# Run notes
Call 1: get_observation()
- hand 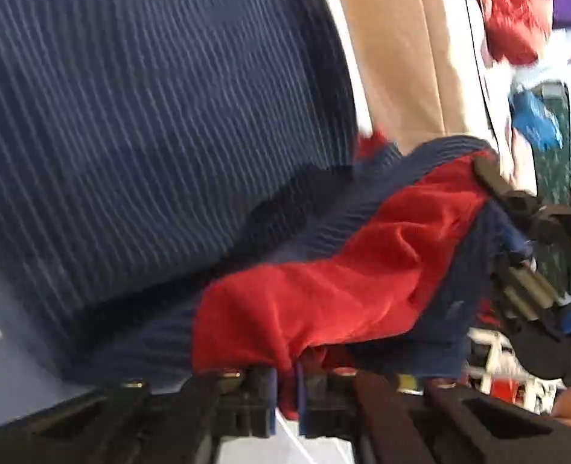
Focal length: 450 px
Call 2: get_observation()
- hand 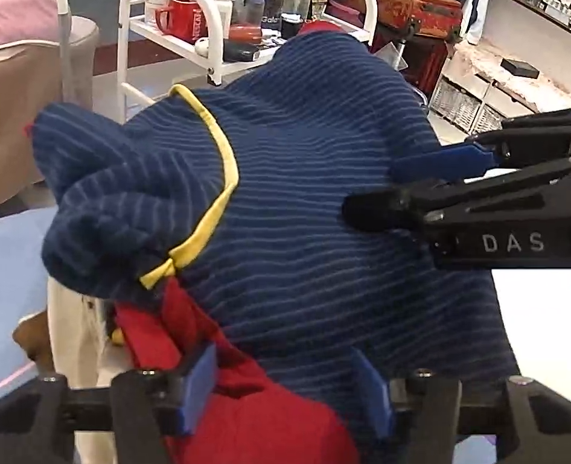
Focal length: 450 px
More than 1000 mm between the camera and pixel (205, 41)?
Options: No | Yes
No

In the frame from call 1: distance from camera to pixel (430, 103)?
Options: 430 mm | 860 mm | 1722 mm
860 mm

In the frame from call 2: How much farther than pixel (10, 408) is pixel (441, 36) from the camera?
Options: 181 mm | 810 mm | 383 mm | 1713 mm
1713 mm

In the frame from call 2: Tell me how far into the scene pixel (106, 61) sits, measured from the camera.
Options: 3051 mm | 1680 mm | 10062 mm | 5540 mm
1680 mm

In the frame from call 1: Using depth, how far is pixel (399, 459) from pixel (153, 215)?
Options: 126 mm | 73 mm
126 mm

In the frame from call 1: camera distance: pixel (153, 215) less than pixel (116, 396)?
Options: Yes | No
No

